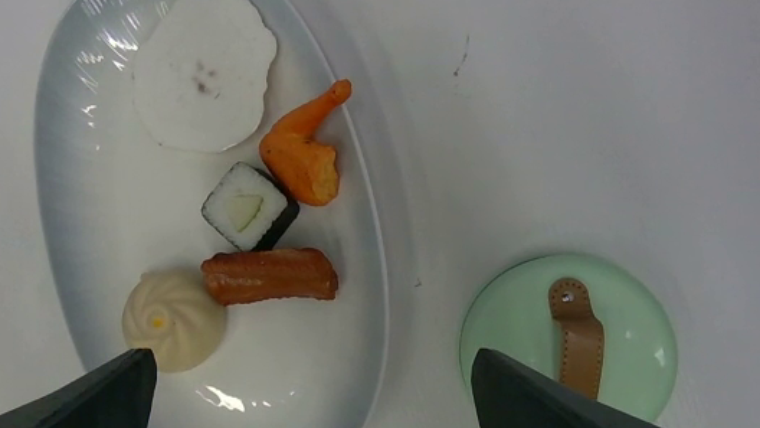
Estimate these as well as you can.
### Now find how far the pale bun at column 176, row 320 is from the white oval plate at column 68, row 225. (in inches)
They're about 3.9 inches apart.

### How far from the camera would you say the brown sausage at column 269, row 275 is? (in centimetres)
The camera is 30.9 centimetres from the brown sausage at column 269, row 275.

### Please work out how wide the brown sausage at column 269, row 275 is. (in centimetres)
Around 2.7 centimetres across.

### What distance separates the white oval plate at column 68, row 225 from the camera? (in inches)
13.5 inches.

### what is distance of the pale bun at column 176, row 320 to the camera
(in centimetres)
Looks like 31.2 centimetres.

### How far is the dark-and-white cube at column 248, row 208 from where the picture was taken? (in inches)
It's about 12.4 inches away.

